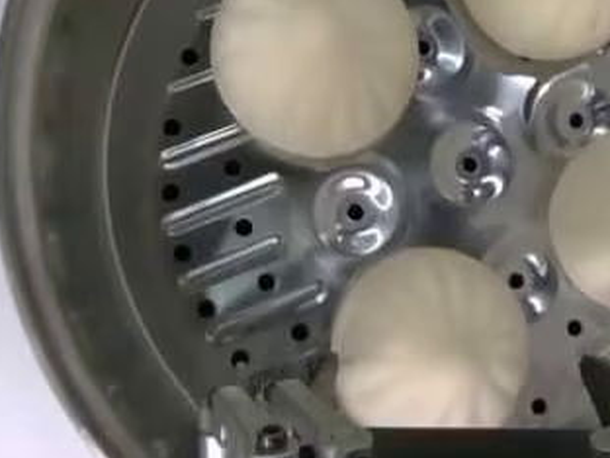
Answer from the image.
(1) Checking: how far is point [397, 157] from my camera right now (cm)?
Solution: About 25.4 cm from the camera.
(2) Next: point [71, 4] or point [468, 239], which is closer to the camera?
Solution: point [71, 4]
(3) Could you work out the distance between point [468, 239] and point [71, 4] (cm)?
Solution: It comes to 15.9 cm.
